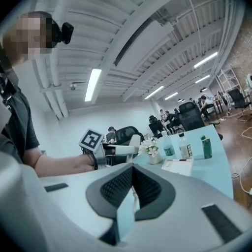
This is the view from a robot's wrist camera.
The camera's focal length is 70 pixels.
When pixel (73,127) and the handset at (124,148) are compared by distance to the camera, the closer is the handset at (124,148).
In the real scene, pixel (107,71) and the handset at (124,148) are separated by 7.2 ft, point to point.
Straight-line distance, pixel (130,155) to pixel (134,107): 13.3 ft.
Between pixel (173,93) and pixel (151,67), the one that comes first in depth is pixel (151,67).
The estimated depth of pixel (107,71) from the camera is 5.7 ft.
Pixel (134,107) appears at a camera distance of 13.4 ft.
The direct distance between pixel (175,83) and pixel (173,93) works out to 2.4 ft.
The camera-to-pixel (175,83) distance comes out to 12.8 ft.
